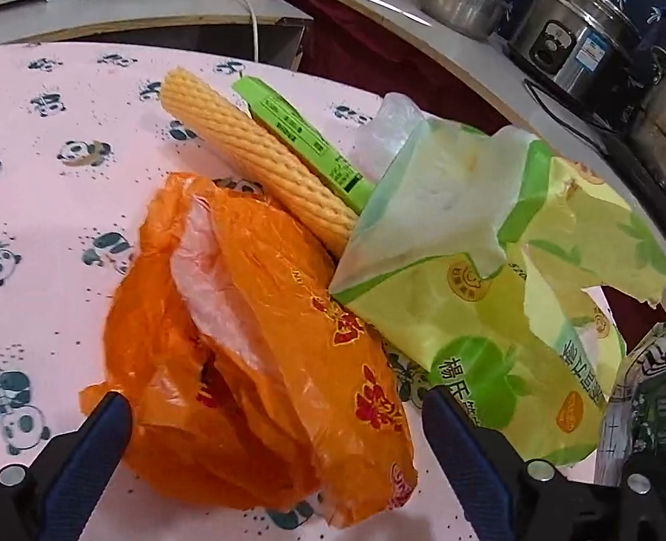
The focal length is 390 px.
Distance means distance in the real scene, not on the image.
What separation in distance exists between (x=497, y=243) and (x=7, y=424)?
0.614 feet

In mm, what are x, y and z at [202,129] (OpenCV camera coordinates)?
(-64, -73, 184)

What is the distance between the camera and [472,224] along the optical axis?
0.12m

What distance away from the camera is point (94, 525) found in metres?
0.10

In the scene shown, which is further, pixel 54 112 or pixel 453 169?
pixel 54 112

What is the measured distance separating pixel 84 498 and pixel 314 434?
61mm

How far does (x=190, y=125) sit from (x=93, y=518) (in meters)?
0.19

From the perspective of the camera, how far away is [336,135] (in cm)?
29.4

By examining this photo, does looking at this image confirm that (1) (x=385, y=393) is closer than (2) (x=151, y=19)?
Yes

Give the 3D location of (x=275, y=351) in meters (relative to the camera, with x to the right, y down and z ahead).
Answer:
(-0.016, 0.022, 0.105)

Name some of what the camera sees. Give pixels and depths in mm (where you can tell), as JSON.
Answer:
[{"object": "yellow foam net sleeve", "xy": [261, 160]}, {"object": "rice cooker", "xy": [574, 38]}, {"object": "torn yellow-green bag", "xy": [484, 288], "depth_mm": 150}, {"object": "crumpled orange plastic bag", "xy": [261, 352], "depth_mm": 107}, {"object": "green box", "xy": [305, 141], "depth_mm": 174}]

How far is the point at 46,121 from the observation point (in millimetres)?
206

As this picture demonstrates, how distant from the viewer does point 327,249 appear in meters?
0.18

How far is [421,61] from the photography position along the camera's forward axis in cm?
52.3

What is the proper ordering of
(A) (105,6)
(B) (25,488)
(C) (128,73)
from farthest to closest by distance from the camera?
(A) (105,6), (C) (128,73), (B) (25,488)

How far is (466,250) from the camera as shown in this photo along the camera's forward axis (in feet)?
0.40

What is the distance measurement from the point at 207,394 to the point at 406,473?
0.218ft

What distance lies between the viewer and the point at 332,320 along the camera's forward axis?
13.7 centimetres
